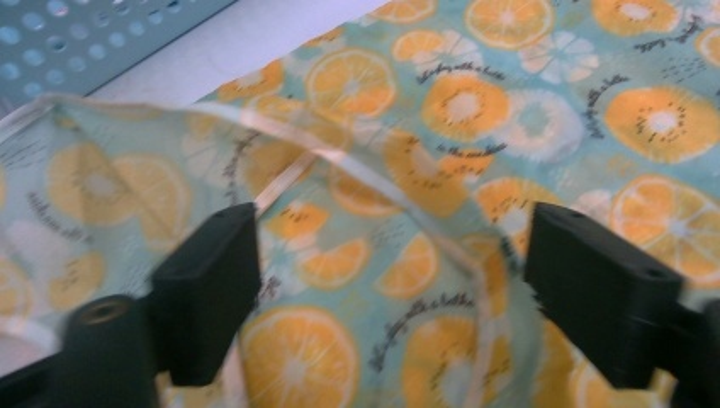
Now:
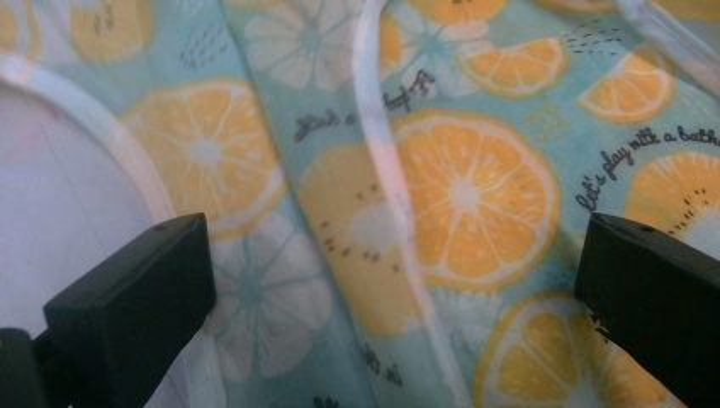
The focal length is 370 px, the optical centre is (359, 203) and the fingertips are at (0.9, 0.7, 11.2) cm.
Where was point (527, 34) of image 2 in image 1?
[343, 238]
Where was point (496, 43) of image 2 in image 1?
[322, 248]
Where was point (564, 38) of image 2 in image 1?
[368, 236]
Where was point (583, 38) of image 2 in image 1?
[379, 235]
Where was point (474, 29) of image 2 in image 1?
[307, 241]
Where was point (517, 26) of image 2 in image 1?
[337, 232]
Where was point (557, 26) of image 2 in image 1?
[364, 227]
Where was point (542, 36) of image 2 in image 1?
[353, 237]
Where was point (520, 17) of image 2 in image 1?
[339, 225]
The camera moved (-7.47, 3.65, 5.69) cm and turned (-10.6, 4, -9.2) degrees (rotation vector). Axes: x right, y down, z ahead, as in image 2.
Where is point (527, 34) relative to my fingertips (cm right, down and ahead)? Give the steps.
Same point in image 1: (343, 238)
Lens distortion: small
Corrected for the turn = (343, 238) rotated by (10.6, -4, 9.2) degrees = (317, 164)
Disparity in x = 317 − 527 = -210 px
Pixels from centre = 317 − 359 = -42 px
Depth = (focal length × move right − pixels from centre × move ahead) / disparity = (370 × (-7.47) − (-42) × 5.69) / (-210) = (-2763.9 − (-238.98)) / (-210) = -2524.92 / (-210) = 12.0 cm
Right of the camera = (x − centre x) × depth / focal length = (527 − 359) × 12.0 / 370 = 5.4 cm
Down from the camera = (y − centre y) × depth / focal length = (34 − 203) × 12.0 / 370 = -5.5 cm
From the fingertips = (right, down, depth) − fingertips = (5.4, -5.5, 12.0) − (0.9, 0.7, 11.2) = (4.5, -6.2, 0.8) cm
If I closed now, would that point be between the fingertips? no
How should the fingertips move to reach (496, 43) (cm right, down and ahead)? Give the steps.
Same point in image 1: (322, 248)
Lens distortion: small
Corrected for the turn = (322, 248) rotated by (10.6, -4, 9.2) degrees = (295, 171)
Disparity in x = 295 − 496 = -201 px
Pixels from centre = 295 − 359 = -64 px
Depth = (focal length × move right − pixels from centre × move ahead) / disparity = (370 × (-7.47) − (-64) × 5.69) / (-201) = (-2763.9 − (-364.16)) / (-201) = -2399.74 / (-201) = 11.9 cm
Right of the camera = (x − centre x) × depth / focal length = (496 − 359) × 11.9 / 370 = 4.4 cm
Down from the camera = (y − centre y) × depth / focal length = (43 − 203) × 11.9 / 370 = -5.1 cm
From the fingertips = (right, down, depth) − fingertips = (4.4, -5.1, 11.9) − (0.9, 0.7, 11.2) = (3.5, -5.8, 0.7) cm
If I closed now, would that point be between the fingertips? no
